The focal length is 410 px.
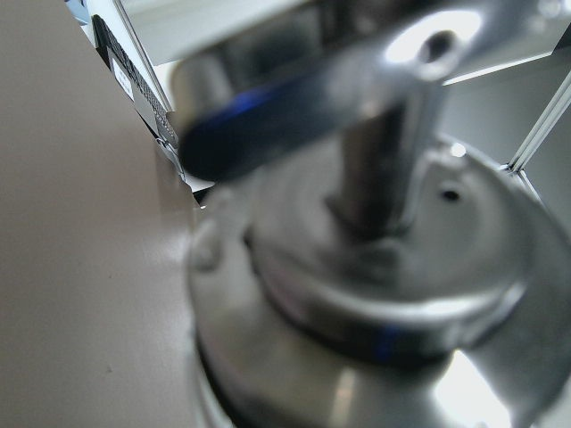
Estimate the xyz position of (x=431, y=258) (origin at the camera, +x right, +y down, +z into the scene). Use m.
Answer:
(0.046, 0.014, 0.131)

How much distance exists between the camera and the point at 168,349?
20.68 inches

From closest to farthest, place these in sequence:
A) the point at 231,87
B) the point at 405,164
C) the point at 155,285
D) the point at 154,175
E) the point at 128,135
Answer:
1. the point at 231,87
2. the point at 405,164
3. the point at 155,285
4. the point at 128,135
5. the point at 154,175

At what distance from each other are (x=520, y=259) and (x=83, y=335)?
1.100 feet

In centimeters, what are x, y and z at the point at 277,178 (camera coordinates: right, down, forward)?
(-0.3, -1.2, 14.9)

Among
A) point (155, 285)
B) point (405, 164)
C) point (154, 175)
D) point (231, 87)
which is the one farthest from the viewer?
point (154, 175)

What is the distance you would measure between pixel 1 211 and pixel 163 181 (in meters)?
0.457

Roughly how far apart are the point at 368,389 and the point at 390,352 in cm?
1.2

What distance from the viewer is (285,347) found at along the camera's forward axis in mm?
121

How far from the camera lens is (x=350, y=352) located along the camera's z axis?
0.397ft

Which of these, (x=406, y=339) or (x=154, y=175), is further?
(x=154, y=175)

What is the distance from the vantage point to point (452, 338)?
4.74 inches

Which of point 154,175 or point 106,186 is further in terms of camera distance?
point 154,175

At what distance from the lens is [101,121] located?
523mm

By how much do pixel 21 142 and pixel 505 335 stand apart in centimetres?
36.6

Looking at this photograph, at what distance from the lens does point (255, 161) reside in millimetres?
85

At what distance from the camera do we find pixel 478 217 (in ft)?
0.466

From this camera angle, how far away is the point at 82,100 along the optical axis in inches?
18.96

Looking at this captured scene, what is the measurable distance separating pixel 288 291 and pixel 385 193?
42mm

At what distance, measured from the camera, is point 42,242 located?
1.067 feet

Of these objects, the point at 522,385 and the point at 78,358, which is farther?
the point at 78,358

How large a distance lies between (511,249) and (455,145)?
0.047 m

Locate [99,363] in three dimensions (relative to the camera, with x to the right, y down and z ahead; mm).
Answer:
(-162, 130, 356)
